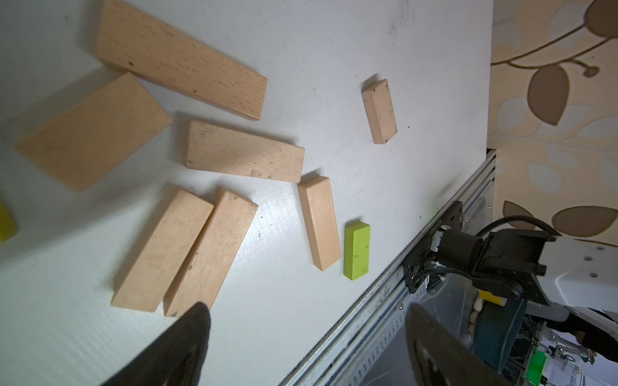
Input: Report the depth value at the surface at <341, 114>.
Output: Around 219 mm
Input: Compare the depth of the surface at <491, 287> and the surface at <304, 351>. Which is farther?
Output: The surface at <491, 287>
Input: Depth reading at the surface at <393, 67>?
Output: Around 253 mm
Input: Identify whichever of the surface at <227, 42> and the surface at <288, 240> lies farther from the camera.
Output: The surface at <288, 240>
Input: Compute the depth of the surface at <234, 319> in camera coordinates.
Output: Around 187 mm
